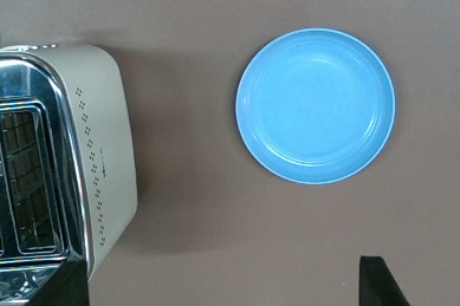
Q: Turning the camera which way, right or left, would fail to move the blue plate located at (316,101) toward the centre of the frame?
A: left
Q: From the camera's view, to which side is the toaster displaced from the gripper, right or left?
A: left
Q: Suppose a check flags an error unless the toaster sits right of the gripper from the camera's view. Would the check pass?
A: no
